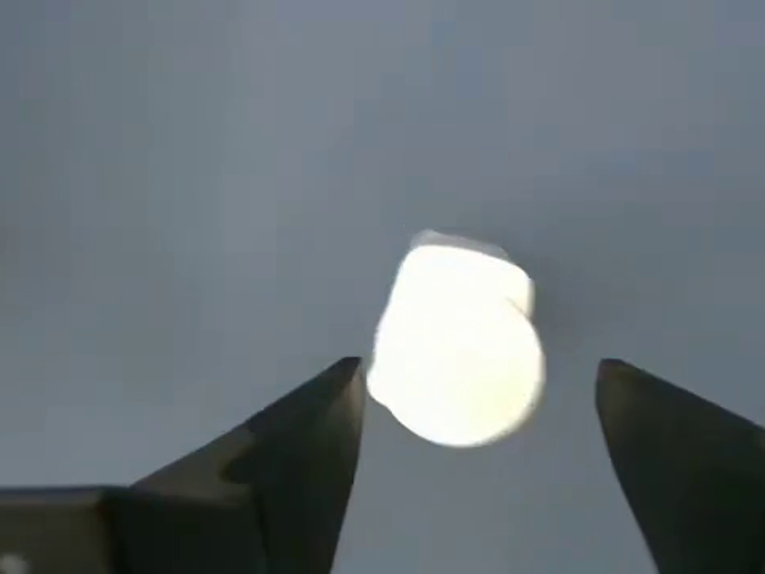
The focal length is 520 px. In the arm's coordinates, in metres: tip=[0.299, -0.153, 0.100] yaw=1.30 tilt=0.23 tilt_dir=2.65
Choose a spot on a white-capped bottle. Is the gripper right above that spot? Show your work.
White-capped bottle: pixel (458, 341)
Where the gripper would land: (477, 366)
Offset right in the picture ≈ -0.004 m
Offset up in the picture ≈ 0.006 m
Picture right, in the arm's axes = (cos(yaw), sin(yaw)) = (cos(1.30), sin(1.30)) = (0.267, 0.964)
Picture up, in the arm's axes = (-sin(yaw), cos(yaw)) = (-0.964, 0.267)
Move = offset right × picture right + offset up × picture up = -0.004 × (0.267, 0.964) + 0.006 × (-0.964, 0.267) = (-0.007, -0.002) m
New position = tip + move = (0.299, -0.153) + (-0.007, -0.002) = (0.292, -0.155) m
Distance to move = √((-0.007)² + (-0.002)²) = 0.007 m
Lined up (within 0.02 m)? 0.007 < 0.02, so yes
